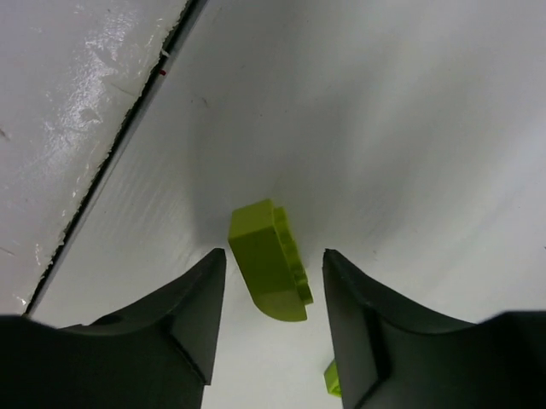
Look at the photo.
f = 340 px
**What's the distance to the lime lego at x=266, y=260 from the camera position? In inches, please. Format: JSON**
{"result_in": 5.1}

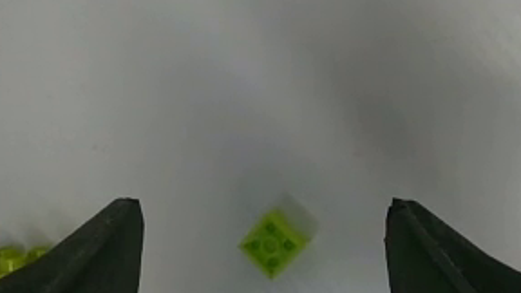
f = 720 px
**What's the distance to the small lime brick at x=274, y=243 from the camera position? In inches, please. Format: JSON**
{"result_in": 9.1}

